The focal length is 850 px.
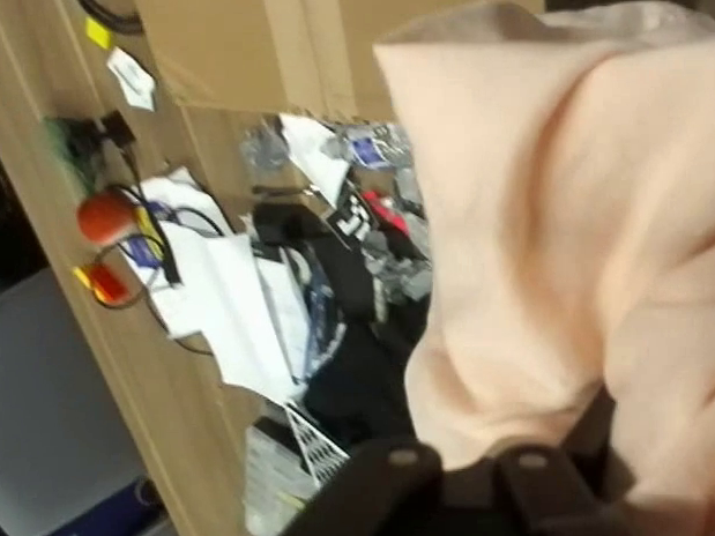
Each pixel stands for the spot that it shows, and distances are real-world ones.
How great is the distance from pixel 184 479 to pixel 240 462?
0.752 ft

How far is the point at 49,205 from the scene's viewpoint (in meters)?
1.517

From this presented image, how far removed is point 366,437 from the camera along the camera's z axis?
1.038m

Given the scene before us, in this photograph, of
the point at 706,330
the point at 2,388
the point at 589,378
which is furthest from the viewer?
the point at 2,388

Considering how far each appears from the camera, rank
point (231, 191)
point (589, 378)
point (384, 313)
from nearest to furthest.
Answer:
point (589, 378) → point (384, 313) → point (231, 191)

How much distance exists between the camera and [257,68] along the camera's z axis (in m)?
0.650

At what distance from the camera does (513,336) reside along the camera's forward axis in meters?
0.151

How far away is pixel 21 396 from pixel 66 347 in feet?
0.410

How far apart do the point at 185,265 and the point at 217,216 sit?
131 millimetres

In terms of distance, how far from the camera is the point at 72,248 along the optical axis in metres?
1.547

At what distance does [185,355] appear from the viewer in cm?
150.7

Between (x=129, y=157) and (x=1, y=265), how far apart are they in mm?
1608

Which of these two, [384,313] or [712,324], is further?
[384,313]

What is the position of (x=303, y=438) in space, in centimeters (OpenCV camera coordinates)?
(-7.2, 23.3, 117.8)

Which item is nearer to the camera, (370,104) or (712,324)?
(712,324)

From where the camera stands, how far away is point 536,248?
0.148 m

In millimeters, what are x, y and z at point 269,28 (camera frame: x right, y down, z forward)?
(-59, -168, 622)

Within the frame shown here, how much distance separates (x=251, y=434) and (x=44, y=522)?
2.346ft

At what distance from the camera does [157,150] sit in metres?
1.255

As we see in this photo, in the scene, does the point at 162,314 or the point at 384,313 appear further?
the point at 162,314

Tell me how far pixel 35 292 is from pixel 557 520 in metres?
1.831

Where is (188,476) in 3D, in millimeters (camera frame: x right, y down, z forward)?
(-327, 414, 1742)

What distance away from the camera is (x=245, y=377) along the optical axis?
1344 millimetres
